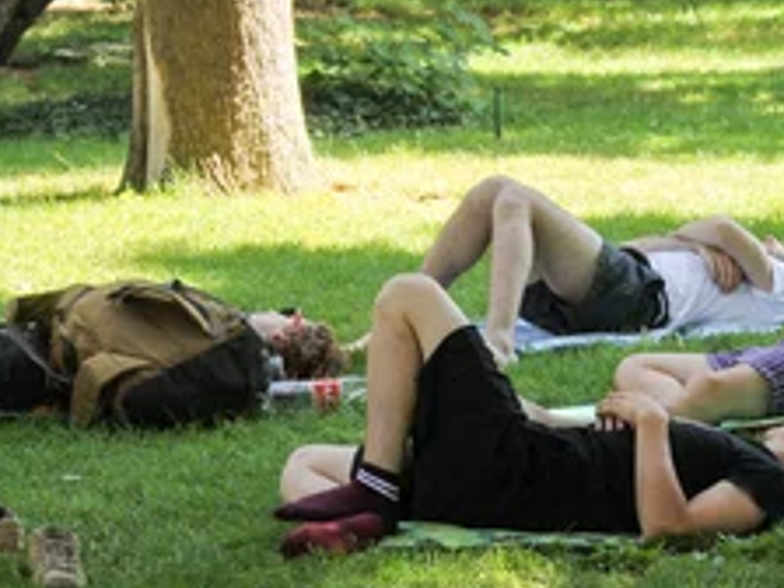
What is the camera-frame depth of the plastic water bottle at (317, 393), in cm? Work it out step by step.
Edge pixels: (267, 396), (365, 391)
Actual size across the line of sight ≈ 30.3 cm
Size in pixels = sqrt((365 - 267)^2 + (396 - 391)^2) = 98 px
Focal length ≈ 2990 px
Depth = focal length * actual size / size in pixels = 2990 * 30.3 / 98 = 924.5 cm
